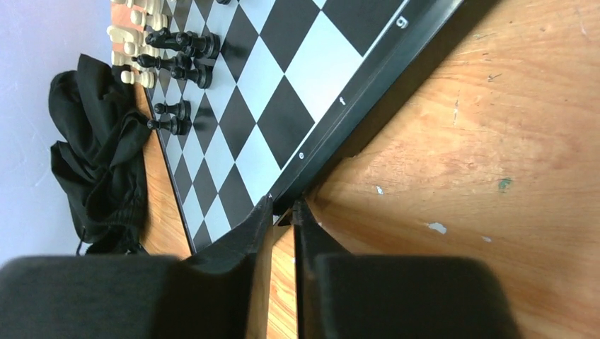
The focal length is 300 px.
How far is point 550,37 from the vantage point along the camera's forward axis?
0.259ft

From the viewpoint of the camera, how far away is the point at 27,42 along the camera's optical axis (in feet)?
1.685

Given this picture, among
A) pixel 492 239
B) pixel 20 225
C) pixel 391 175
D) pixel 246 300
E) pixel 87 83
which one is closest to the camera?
pixel 246 300

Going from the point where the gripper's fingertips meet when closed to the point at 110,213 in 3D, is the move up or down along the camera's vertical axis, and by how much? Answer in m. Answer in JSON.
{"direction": "down", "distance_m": 0.043}

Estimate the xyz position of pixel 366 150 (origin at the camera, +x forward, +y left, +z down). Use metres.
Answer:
(0.125, -0.028, -0.007)

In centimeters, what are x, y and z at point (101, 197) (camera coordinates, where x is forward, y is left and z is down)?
(41.8, 27.1, 4.1)

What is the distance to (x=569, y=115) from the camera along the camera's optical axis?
77mm

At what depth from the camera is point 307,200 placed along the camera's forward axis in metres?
0.151

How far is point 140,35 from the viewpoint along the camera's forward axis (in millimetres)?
290

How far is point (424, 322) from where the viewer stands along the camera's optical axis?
29 mm

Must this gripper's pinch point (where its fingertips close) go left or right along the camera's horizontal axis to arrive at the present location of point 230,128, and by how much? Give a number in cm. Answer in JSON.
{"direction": "left", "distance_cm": 3.4}

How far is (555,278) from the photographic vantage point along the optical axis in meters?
0.080

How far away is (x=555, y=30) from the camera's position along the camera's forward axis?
0.257 feet

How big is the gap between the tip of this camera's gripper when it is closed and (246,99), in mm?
63

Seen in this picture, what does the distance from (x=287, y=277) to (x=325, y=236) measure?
0.086 meters

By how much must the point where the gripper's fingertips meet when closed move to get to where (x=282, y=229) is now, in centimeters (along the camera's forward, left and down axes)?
(1.4, 0.2, 1.4)

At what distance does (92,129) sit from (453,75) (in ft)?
1.550

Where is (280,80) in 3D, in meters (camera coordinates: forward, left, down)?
(0.142, 0.008, -0.041)

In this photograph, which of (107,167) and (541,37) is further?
(107,167)

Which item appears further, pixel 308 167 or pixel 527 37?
pixel 308 167

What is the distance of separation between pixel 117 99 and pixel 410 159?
1.314ft

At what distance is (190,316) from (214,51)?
0.569 ft

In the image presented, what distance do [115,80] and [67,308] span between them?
18.18 inches

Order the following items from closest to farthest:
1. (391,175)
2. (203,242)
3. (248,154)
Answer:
(391,175)
(248,154)
(203,242)

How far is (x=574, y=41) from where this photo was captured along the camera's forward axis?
0.076m

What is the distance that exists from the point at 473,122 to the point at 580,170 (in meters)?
0.029
